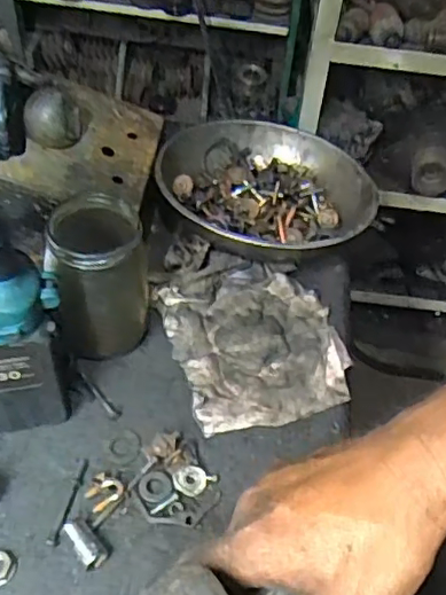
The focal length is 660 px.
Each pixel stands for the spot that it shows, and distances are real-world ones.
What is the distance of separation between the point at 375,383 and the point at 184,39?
0.968 m

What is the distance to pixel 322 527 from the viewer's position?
30.4cm

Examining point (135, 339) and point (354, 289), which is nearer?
point (135, 339)

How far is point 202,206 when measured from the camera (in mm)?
741

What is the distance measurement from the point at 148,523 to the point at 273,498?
0.244 meters

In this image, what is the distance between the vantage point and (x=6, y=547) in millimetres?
517

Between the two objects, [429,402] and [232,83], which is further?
[232,83]

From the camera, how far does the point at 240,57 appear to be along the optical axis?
1565mm

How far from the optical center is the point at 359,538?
0.301 metres

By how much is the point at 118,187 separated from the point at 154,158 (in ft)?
0.224

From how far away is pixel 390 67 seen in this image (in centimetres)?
125.0

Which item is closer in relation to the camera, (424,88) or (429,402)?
(429,402)

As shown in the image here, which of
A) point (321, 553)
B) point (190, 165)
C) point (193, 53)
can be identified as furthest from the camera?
point (193, 53)

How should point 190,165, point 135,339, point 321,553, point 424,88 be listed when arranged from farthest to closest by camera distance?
point 424,88
point 190,165
point 135,339
point 321,553

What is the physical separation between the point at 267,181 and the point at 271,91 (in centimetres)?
87.6

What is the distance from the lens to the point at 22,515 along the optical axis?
21.07 inches

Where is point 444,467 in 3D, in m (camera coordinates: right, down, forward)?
(0.107, 0.082, 0.313)

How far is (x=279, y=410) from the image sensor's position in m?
0.618

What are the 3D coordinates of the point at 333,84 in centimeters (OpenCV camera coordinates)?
(21.9, -42.2, 132.0)

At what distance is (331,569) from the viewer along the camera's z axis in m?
0.297

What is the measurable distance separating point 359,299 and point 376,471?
1411 mm

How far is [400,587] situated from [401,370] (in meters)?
1.461

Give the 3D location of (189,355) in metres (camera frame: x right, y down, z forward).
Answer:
(-0.032, 0.057, 0.641)
